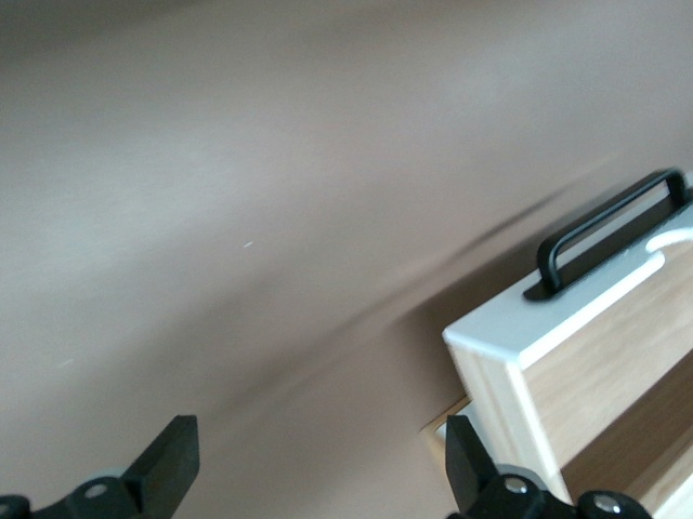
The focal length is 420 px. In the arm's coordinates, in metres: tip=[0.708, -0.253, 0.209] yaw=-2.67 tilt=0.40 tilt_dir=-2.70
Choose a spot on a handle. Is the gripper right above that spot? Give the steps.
Handle: pixel (672, 175)
Where the gripper would land: (240, 313)
Error right in the image ≈ 0.360 m
Error up in the image ≈ 0.115 m
Image right, in the arm's axes = (cos(yaw), sin(yaw)) = (cos(-2.67), sin(-2.67)) = (-0.891, -0.454)
Image up, in the arm's axes = (-sin(yaw), cos(yaw)) = (0.454, -0.891)
Move = error right × image right + error up × image up = 0.360 × (-0.891, -0.454) + 0.115 × (0.454, -0.891) = (-0.269, -0.266) m
New position = tip + move = (0.708, -0.253) + (-0.269, -0.266) = (0.439, -0.519) m
Distance to move = √((-0.269)² + (-0.266)²) = 0.378 m
Lined up (within 0.02 m)? 0.378 ≥ 0.02, so no
